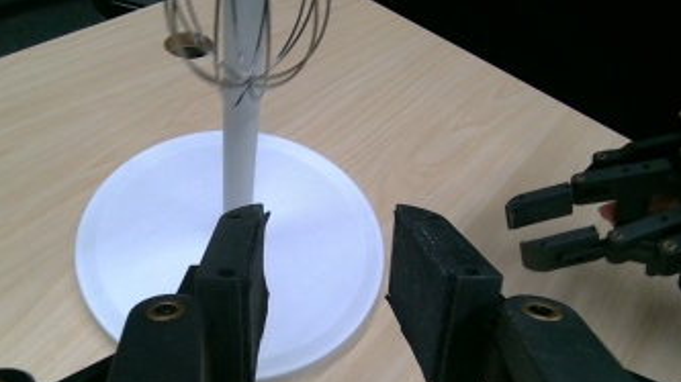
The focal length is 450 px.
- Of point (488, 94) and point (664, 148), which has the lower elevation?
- Point (488, 94)
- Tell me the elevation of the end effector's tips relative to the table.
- 0.167 metres
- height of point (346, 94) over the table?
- 0.000 metres
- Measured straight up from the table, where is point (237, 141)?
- 0.098 metres
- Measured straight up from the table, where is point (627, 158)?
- 0.098 metres
